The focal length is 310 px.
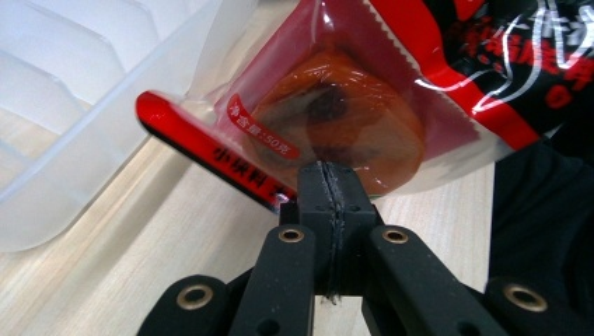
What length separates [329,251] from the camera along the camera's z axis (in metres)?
0.078

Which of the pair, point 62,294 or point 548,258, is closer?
point 62,294

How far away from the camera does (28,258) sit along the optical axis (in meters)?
0.138

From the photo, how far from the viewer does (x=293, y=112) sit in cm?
9.2

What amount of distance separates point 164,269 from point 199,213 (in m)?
0.031

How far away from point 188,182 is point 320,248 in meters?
0.110

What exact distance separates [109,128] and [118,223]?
0.049m

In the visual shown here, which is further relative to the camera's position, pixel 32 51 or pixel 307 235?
pixel 32 51

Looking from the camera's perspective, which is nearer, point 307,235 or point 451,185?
point 307,235

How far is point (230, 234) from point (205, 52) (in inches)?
4.37

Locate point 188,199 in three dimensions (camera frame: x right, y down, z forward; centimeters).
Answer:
(-5.7, 1.6, 16.1)

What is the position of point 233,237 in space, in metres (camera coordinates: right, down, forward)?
(-0.032, 0.035, 0.154)

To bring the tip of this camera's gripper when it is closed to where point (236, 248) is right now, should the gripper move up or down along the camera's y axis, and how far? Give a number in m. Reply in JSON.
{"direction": "down", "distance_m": 0.032}

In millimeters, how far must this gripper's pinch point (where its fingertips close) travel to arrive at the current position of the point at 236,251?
64

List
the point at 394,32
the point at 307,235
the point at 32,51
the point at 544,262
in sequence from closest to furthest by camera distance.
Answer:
1. the point at 307,235
2. the point at 394,32
3. the point at 32,51
4. the point at 544,262

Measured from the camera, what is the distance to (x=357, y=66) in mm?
87

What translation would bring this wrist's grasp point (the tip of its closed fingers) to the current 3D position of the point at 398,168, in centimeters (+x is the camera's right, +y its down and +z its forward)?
(3.0, -0.7, 0.5)

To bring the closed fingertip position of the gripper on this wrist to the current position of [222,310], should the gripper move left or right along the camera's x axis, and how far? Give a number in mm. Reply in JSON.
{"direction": "left", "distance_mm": 23}

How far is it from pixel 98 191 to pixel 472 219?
20.6 centimetres

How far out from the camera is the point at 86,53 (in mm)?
136

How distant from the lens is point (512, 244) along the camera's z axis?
0.787 feet

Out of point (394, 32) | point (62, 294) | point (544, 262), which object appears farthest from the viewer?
point (544, 262)

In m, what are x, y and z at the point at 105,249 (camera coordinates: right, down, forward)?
(-0.091, 0.039, 0.144)

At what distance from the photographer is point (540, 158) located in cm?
28.4

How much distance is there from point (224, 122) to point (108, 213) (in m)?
0.096

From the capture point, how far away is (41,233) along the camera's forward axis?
0.421ft

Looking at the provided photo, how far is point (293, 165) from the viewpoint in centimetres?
10.3
